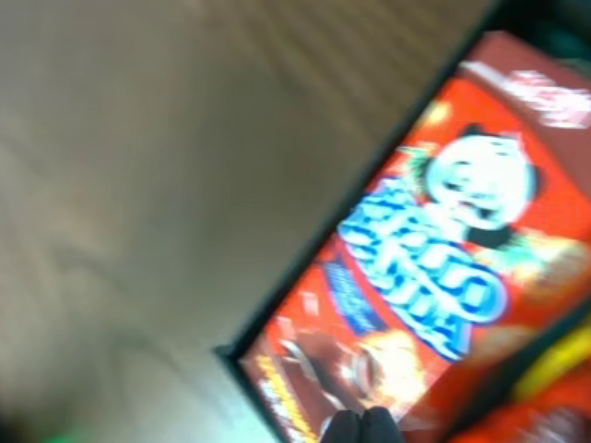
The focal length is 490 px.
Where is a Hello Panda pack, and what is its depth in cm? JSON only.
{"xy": [536, 177], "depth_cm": 13.4}
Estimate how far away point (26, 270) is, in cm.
39.1
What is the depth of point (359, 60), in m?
0.259
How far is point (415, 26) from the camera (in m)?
0.245
